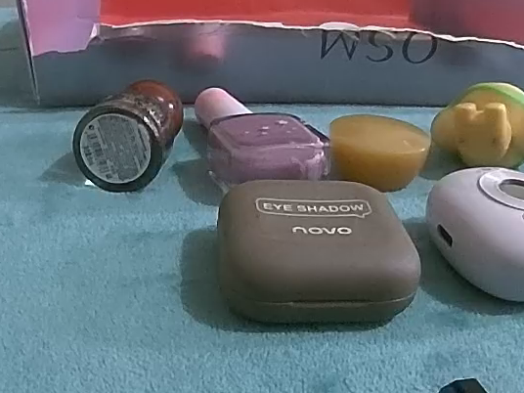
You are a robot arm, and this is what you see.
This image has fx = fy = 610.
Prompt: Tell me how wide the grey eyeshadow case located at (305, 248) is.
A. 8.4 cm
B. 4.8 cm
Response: B.

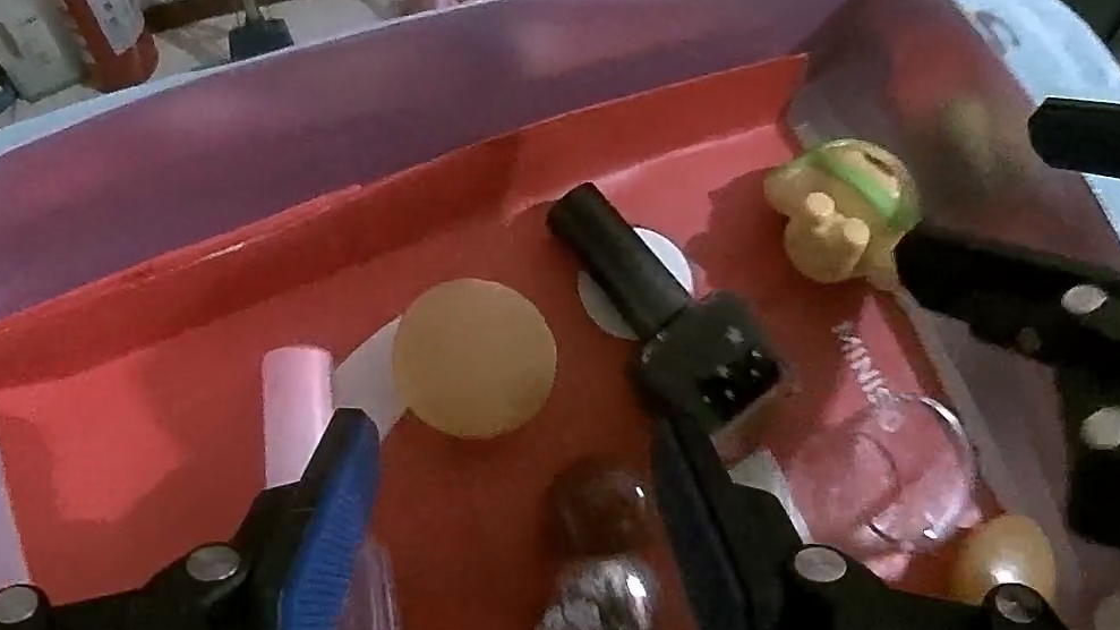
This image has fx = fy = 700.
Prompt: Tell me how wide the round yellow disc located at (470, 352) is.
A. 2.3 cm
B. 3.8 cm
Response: B.

